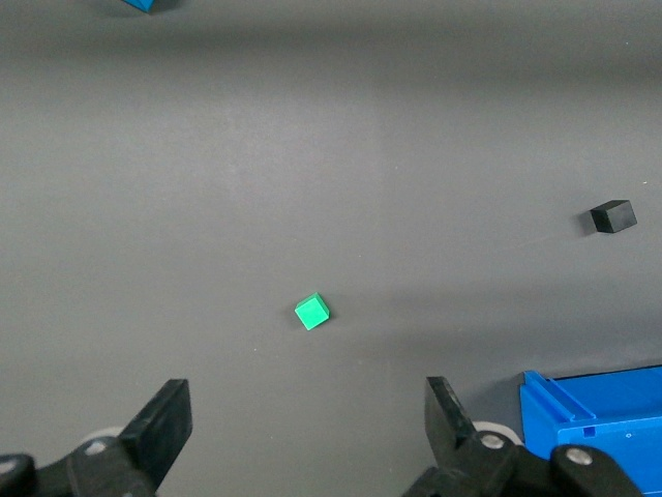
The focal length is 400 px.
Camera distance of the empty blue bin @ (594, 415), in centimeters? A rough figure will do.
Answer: Depth: 50 cm.
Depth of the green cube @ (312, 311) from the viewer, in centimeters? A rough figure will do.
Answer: Maybe 57 cm.
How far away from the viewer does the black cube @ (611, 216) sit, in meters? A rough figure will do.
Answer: The black cube @ (611, 216) sits about 0.55 m away.
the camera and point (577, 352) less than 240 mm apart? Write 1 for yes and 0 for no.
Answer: 0
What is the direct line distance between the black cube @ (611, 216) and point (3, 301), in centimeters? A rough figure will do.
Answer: Roughly 90 cm in a straight line.
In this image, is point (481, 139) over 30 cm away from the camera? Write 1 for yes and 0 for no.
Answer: 1
